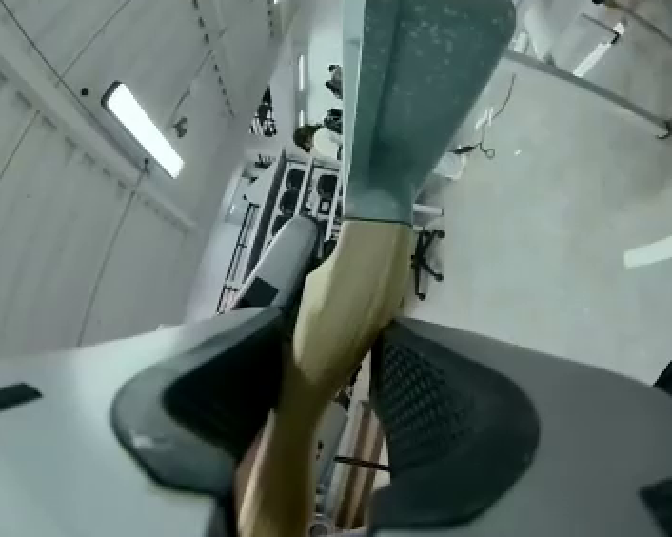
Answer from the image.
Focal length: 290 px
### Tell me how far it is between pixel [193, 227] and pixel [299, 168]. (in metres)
1.69 metres

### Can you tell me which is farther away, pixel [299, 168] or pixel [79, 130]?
pixel [299, 168]

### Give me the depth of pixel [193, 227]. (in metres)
3.58 metres

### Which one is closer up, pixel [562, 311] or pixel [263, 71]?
pixel [562, 311]

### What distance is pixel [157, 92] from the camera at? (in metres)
2.14 metres

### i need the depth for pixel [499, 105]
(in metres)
1.68 metres

